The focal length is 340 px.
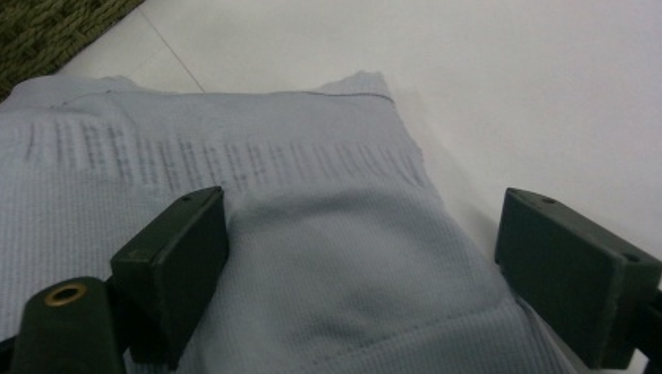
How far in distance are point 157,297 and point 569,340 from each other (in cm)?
8.3

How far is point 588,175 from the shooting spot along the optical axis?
110 millimetres

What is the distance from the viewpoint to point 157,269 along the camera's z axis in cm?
6.3

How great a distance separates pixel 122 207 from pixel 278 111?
60 mm

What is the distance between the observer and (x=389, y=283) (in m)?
0.09

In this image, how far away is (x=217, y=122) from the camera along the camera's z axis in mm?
123

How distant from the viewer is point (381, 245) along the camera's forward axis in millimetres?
94

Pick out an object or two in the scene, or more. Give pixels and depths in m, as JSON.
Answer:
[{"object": "cloth", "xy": [312, 235], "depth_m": 0.097}]

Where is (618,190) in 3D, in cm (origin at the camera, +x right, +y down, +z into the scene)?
(8.9, 0.1, 10.6)

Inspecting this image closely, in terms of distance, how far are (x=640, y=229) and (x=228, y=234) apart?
120 mm

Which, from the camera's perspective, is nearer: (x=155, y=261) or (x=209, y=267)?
(x=155, y=261)

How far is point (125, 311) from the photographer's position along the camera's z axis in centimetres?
6.6

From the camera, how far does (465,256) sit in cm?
8.8

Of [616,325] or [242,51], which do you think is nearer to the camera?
[616,325]

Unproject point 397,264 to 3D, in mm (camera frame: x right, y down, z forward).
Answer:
(17, 20, 90)

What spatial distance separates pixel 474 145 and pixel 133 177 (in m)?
0.12

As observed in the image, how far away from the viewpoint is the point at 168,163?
11.1 centimetres
